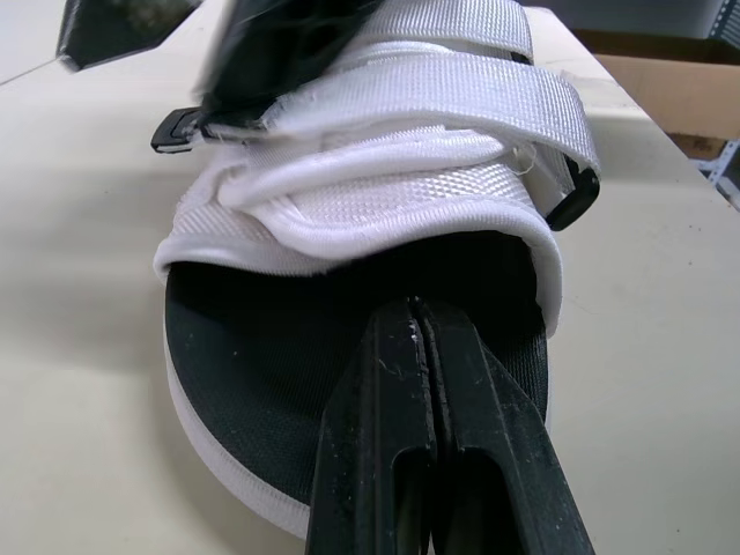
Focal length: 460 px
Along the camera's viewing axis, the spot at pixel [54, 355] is 4.3 in out.
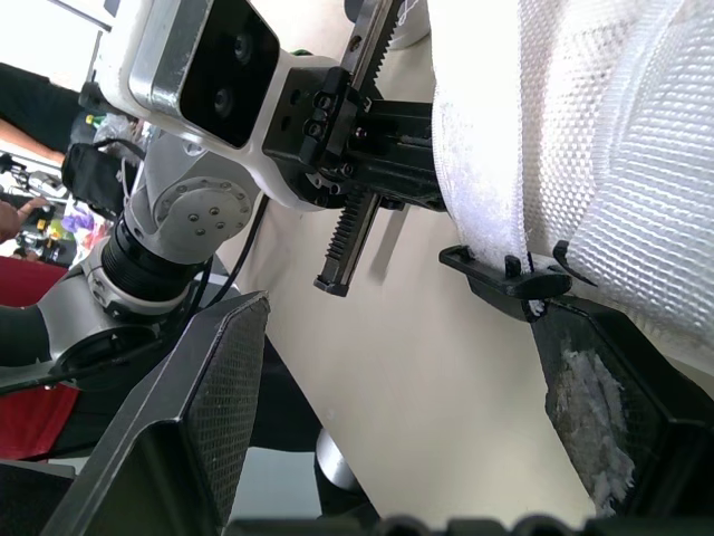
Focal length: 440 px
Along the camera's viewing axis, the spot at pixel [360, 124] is 6.1 in out.
